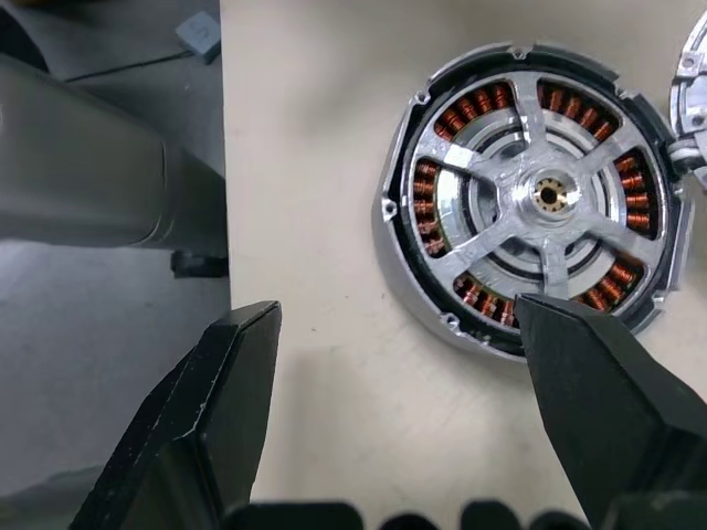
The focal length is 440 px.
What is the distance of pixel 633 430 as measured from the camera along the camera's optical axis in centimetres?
6.4

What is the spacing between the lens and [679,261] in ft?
0.400

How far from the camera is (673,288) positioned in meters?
0.121

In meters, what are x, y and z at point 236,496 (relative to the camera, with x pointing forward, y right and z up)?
(0.069, -0.018, -0.037)

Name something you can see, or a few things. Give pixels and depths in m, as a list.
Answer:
- housing [530, 200]: 0.116 m

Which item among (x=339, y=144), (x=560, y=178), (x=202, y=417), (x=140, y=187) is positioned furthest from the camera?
(x=140, y=187)

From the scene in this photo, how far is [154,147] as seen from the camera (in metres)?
0.279

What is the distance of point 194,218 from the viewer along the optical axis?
0.331 m

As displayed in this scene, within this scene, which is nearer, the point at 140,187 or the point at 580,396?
the point at 580,396

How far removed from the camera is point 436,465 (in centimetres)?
13.3

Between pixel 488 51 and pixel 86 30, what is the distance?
0.989 m

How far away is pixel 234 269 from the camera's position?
135 mm

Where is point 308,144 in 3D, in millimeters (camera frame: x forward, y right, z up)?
(144, -13, 40)

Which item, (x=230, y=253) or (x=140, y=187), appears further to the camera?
(x=140, y=187)

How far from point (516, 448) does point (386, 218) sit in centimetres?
8.3

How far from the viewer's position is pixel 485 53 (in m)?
0.126

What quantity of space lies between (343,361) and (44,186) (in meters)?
0.174

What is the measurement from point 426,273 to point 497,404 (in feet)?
0.169
